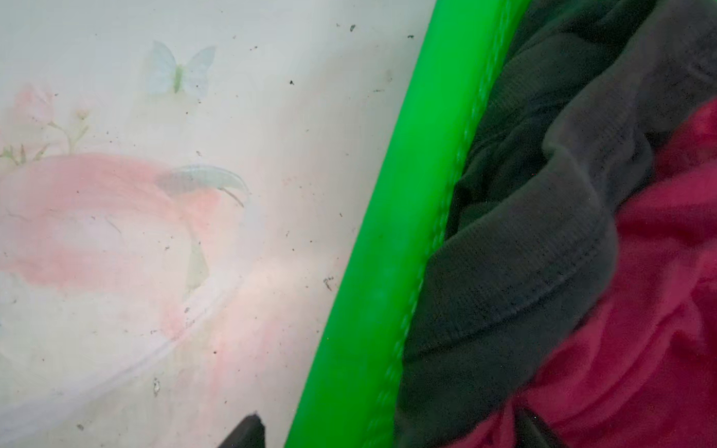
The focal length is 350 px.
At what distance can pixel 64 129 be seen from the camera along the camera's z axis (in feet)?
0.738

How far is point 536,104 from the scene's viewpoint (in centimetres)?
12.5

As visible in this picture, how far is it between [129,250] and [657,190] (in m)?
0.260

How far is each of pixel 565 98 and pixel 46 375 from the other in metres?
0.291

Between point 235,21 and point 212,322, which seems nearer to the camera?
point 212,322

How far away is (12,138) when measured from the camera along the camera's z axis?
0.229m

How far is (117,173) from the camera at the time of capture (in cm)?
21.6

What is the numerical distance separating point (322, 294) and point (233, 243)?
0.189 ft

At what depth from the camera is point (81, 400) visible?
0.201 m

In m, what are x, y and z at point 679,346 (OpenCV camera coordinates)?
(0.121, 0.043, 0.121)

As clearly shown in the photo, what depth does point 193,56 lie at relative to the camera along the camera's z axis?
0.220 meters

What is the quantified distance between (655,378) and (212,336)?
204mm

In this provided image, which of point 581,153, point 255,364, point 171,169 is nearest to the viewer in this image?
point 581,153

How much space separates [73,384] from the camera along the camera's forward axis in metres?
0.203

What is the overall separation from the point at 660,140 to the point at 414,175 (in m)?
0.107

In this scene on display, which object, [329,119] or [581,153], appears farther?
[329,119]

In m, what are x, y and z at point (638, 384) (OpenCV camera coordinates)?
(0.100, 0.054, 0.116)

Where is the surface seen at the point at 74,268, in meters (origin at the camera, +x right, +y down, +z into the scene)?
(-0.164, 0.024, 0.212)

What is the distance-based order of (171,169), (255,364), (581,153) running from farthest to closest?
(171,169)
(255,364)
(581,153)

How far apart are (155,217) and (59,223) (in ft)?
0.194

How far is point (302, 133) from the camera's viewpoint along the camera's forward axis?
0.204 m

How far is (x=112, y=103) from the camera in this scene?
0.731 ft

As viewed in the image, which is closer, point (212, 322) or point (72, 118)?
point (212, 322)
